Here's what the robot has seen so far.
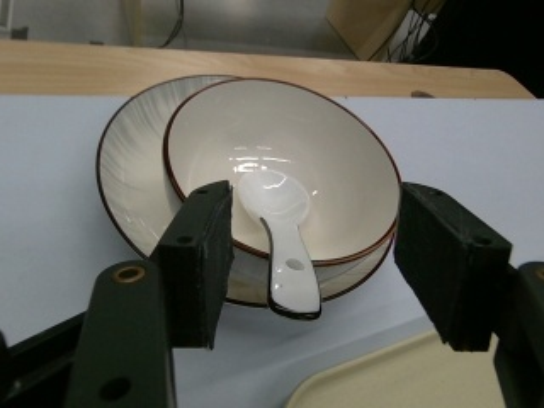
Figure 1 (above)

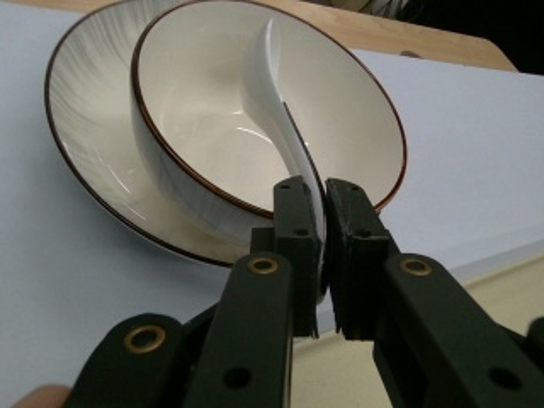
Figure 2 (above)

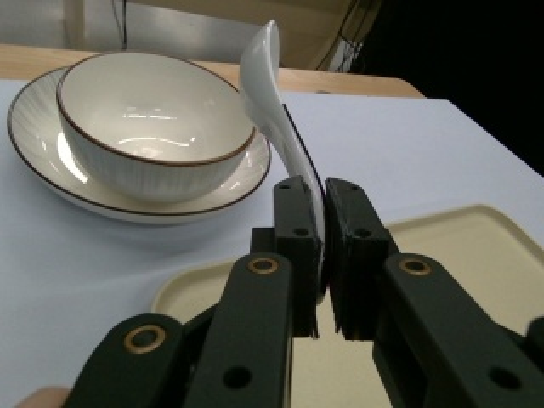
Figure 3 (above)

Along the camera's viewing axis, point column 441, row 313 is 6.0 cm out.
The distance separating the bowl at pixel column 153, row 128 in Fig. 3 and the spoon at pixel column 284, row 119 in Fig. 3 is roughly 17.6 cm.
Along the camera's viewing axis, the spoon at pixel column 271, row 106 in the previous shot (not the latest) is 13.8 cm out.
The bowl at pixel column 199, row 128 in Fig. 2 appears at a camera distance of 19.5 cm.
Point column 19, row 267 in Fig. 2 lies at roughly 14.6 cm from the camera.
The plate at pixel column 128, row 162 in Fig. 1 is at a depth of 21.3 cm.
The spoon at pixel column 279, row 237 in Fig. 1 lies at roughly 14.3 cm from the camera.
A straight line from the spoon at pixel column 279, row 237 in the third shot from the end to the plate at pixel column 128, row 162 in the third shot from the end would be 11.7 cm long.
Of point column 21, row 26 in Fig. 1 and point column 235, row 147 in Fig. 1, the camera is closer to point column 235, row 147 in Fig. 1.
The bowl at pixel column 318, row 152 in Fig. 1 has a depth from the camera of 21.6 cm.
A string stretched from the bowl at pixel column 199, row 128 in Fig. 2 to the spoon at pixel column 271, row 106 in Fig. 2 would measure 6.8 cm.
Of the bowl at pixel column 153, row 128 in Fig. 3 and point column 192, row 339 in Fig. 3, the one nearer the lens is point column 192, row 339 in Fig. 3.
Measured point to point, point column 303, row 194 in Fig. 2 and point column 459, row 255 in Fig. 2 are 19.9 cm apart.
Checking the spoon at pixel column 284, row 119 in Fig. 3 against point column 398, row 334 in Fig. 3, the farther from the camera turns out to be the spoon at pixel column 284, row 119 in Fig. 3.
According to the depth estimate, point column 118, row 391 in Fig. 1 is 5.0 cm from the camera.
